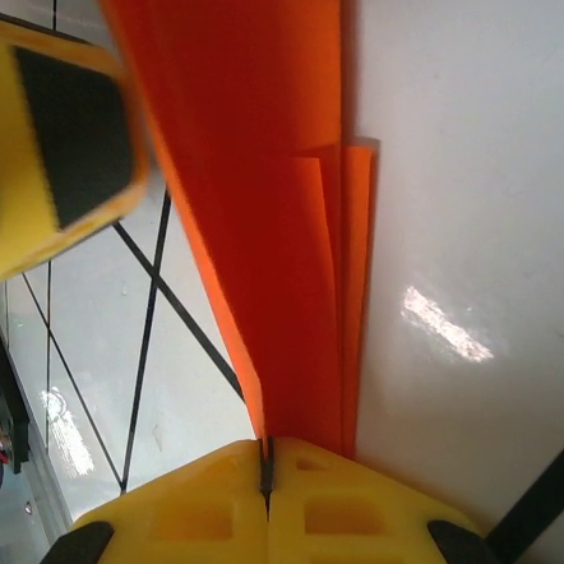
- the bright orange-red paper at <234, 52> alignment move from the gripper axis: 6 mm to the left / 69 mm up
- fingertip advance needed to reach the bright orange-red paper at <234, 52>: 23 mm
